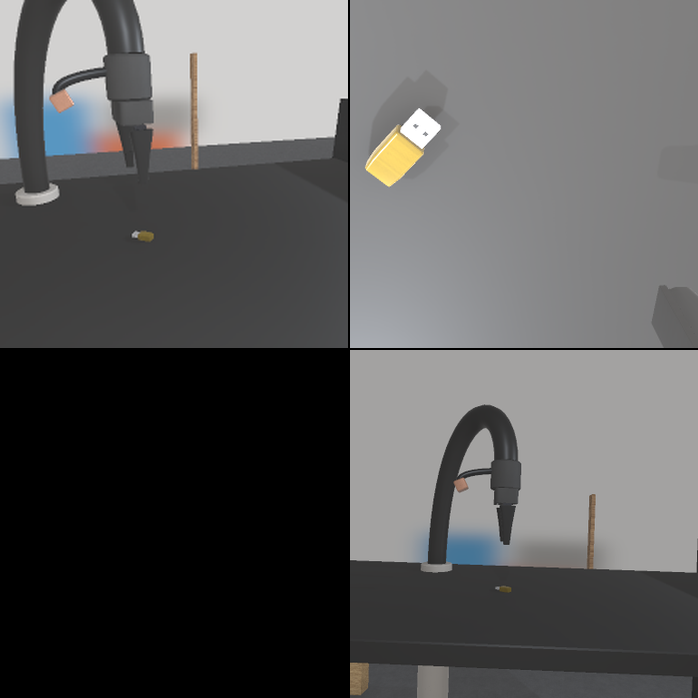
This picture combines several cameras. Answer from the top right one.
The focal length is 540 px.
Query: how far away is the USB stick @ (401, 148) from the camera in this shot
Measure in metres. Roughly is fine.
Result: 0.22 metres
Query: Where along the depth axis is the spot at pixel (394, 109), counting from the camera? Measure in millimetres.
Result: 222 millimetres
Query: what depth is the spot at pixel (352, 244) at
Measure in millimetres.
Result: 248 millimetres
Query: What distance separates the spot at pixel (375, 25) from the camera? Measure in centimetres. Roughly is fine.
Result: 21 centimetres
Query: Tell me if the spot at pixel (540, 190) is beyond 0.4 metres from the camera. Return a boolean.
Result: false
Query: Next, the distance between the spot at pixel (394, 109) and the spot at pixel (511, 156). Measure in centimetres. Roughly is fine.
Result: 5 centimetres
